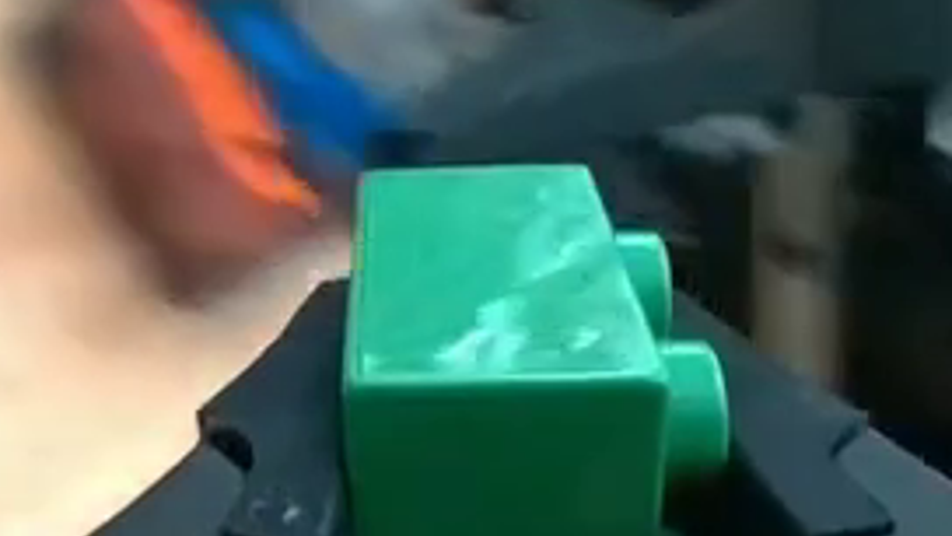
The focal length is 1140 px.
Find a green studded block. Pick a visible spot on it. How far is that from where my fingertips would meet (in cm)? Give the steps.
Where the fingertips would meet: pixel (478, 355), depth ≈ 11.0 cm
Green studded block: pixel (509, 432), depth ≈ 6.8 cm
Forward = object depth − fingertip depth = 6.8 − 11.0 = -4.2 cm
Right of the fingertips ≈ -0.2 cm
Down from the fingertips ≈ -0.3 cm
Distance = √(forward² + right² + down²) = √((-4.2)² + (-0.2)² + (-0.3)²) = 4.2 cm
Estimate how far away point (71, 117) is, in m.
0.568
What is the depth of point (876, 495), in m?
0.066
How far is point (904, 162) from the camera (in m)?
0.163
